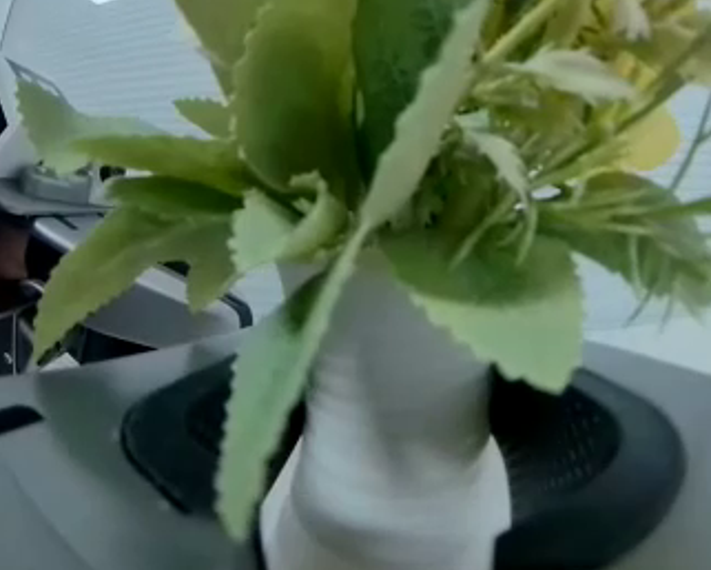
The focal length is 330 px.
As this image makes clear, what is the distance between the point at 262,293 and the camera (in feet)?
1.829

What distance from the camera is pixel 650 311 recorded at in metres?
0.489

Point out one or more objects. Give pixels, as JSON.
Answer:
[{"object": "flowers", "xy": [433, 7]}]

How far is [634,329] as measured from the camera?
19.06 inches

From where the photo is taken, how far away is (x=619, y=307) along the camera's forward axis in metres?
0.495

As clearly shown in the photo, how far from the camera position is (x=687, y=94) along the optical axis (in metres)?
0.366
